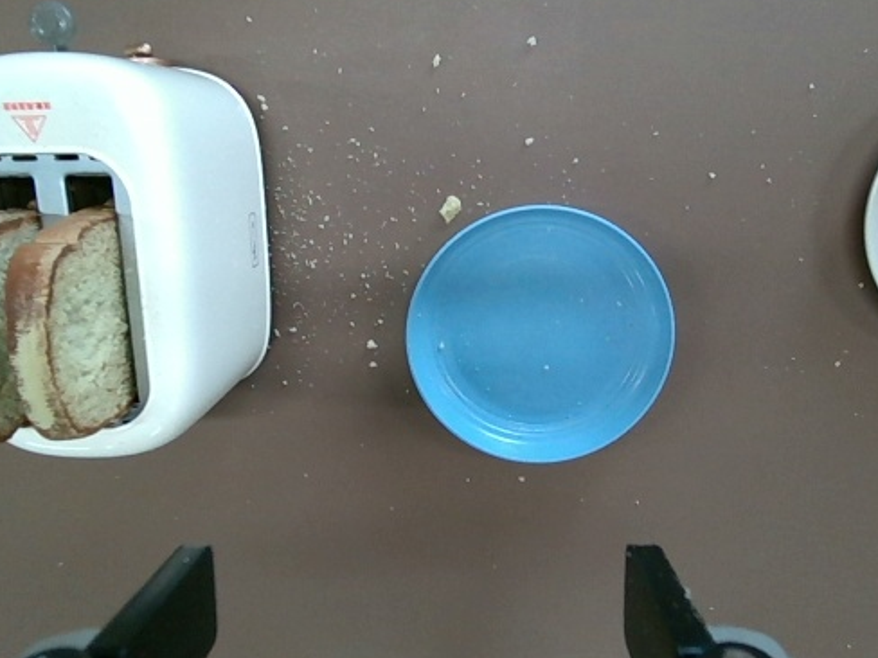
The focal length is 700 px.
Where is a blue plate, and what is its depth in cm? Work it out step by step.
Location: (542, 333)
Opposite edges: (407, 333), (673, 333)
Span in the image = 673 − 407 = 266 px
True span ≈ 19.7 cm
Distance from the camera = focal length × true span ÷ span in the image = 700 × 19.7 ÷ 266 = 51.8 cm
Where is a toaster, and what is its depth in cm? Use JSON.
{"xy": [62, 132], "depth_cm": 35.1}
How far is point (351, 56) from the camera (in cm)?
49.5
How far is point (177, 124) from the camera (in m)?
0.371
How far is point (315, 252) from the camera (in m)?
0.527
